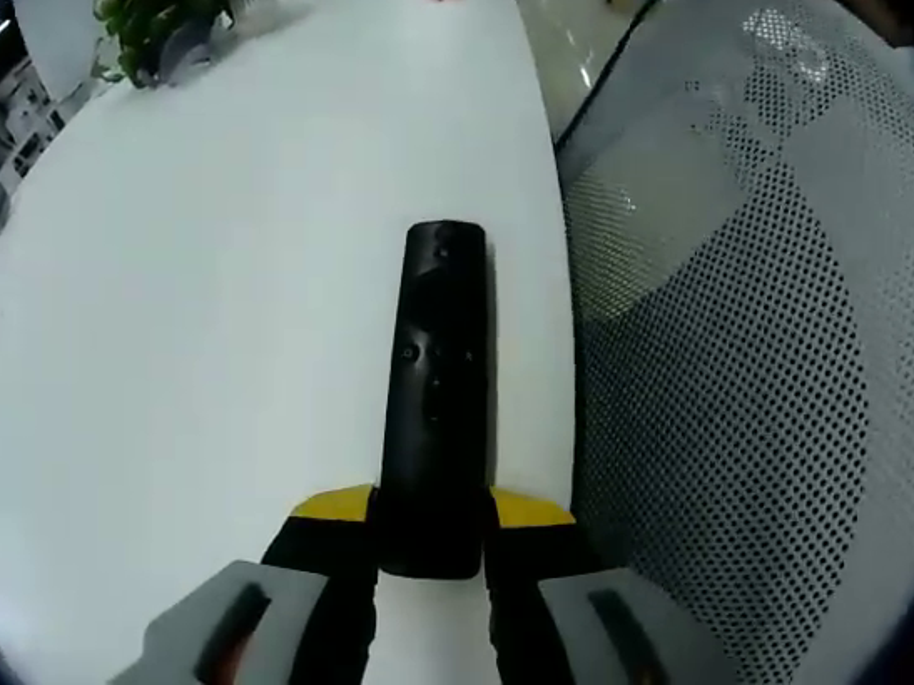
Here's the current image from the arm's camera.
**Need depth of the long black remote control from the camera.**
4.1 inches

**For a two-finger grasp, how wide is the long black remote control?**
1.4 inches

